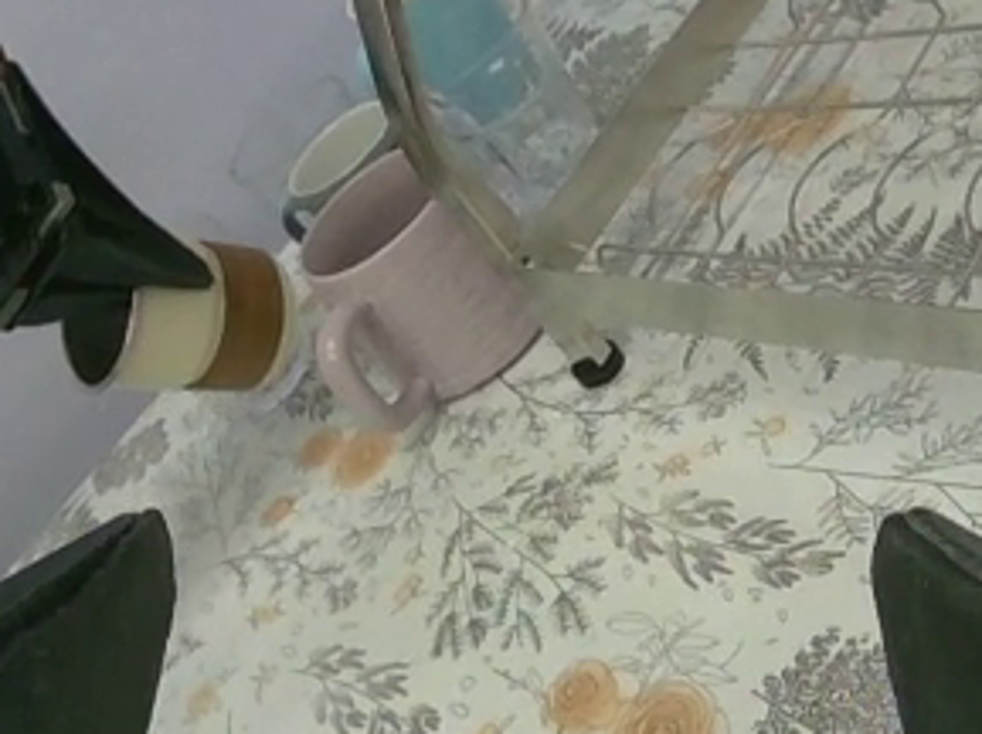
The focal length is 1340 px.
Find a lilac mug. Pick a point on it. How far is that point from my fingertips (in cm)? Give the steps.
Where the fingertips would meet: at (525, 538), depth ≈ 14.9 cm
Lilac mug: at (419, 304), depth ≈ 59.6 cm
Ahead = object depth − fingertip depth = 59.6 − 14.9 = 44.7 cm
Right of the fingertips ≈ -4.9 cm
Down from the fingertips ≈ -4.9 cm
Distance = √(ahead² + right² + down²) = √(44.7² + (-4.9)² + (-4.9)²) = 45.2 cm
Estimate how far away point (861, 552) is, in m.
0.437
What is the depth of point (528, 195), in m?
0.715
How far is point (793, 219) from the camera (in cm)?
57.6
